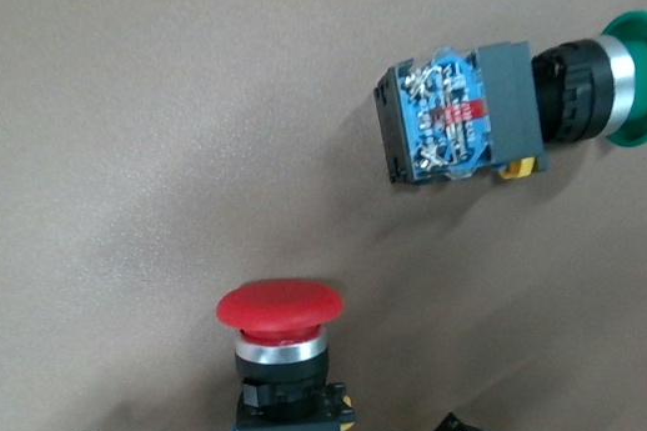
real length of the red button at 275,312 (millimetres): 36
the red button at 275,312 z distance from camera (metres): 0.136
